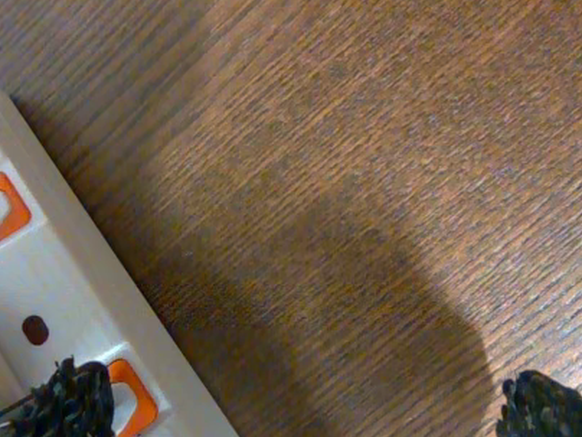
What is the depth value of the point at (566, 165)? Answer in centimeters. 10.5 cm
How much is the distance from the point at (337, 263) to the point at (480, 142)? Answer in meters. 0.046 m
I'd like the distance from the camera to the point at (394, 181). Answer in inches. 4.5 in
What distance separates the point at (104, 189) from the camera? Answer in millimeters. 136 mm
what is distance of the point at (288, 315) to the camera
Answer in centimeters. 12.0 cm
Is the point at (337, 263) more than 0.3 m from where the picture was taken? nope
